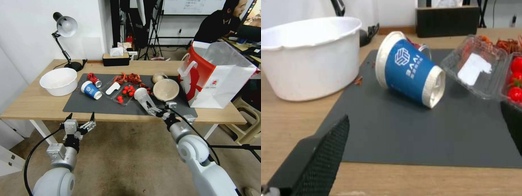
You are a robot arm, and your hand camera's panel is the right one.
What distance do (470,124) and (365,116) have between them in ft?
0.583

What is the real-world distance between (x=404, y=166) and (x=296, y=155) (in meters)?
0.169

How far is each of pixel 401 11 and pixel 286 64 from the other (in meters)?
0.493

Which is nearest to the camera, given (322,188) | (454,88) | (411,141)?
(322,188)

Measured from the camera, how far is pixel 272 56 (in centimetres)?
34.0

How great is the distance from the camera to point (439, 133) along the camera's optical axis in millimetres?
277

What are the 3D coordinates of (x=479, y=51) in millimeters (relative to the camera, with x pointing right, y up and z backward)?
(215, 85, -427)

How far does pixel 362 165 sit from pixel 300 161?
0.172 meters

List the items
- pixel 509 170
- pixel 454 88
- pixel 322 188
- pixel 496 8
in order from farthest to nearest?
pixel 496 8 > pixel 454 88 > pixel 509 170 > pixel 322 188

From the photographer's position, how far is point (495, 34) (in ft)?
2.170

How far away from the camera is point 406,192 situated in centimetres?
20.8

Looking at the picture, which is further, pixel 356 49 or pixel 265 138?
pixel 356 49

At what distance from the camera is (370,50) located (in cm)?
62.1

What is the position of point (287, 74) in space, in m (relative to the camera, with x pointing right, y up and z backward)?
(-0.192, 0.033, -0.356)

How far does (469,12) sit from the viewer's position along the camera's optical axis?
25.33 inches

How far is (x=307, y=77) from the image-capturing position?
36.1 cm

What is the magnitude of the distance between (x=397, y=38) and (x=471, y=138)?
18.8 cm

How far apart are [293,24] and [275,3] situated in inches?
17.05

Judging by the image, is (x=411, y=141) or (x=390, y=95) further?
(x=390, y=95)

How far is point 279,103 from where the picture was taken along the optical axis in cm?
39.6

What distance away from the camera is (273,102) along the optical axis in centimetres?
40.2

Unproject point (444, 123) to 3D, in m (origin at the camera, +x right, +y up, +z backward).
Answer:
(0.086, -0.031, -0.293)
